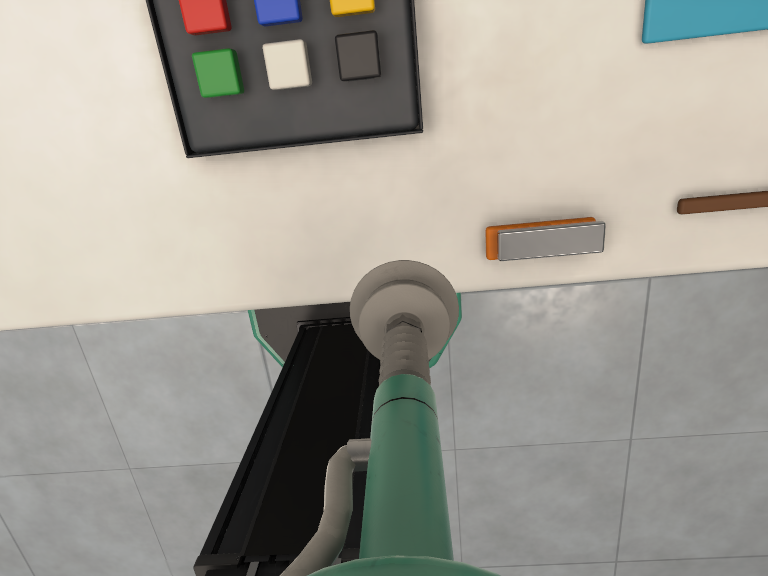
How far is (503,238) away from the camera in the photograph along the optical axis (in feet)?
1.51

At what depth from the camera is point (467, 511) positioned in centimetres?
173.1

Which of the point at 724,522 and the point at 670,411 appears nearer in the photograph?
the point at 670,411

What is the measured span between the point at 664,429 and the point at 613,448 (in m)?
0.18

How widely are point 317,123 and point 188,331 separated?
1.23m

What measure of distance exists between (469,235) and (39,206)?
45.3 cm

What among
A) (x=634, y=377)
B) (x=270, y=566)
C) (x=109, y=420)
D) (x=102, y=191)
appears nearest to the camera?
(x=102, y=191)

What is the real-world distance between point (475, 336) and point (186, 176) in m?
1.13

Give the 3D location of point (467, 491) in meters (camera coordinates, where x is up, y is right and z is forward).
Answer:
(-0.748, 0.307, 1.694)

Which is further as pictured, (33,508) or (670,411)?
(33,508)

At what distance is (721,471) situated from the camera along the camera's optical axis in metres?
1.62

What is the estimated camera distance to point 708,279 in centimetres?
135.4

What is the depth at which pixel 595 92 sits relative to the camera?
1.398 feet

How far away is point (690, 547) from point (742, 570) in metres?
0.26

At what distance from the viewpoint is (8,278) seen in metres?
0.52

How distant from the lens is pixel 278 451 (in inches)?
29.19

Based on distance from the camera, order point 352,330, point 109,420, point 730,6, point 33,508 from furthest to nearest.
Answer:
point 33,508 → point 109,420 → point 352,330 → point 730,6

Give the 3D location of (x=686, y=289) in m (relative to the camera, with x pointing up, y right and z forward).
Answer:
(-0.004, 0.897, 1.368)

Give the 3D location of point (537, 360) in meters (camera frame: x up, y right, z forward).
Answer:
(-0.232, 0.491, 1.476)

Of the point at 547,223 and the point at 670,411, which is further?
the point at 670,411

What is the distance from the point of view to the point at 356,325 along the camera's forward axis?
0.629ft

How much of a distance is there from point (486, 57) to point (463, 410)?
4.303 feet

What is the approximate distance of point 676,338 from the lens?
4.690 feet
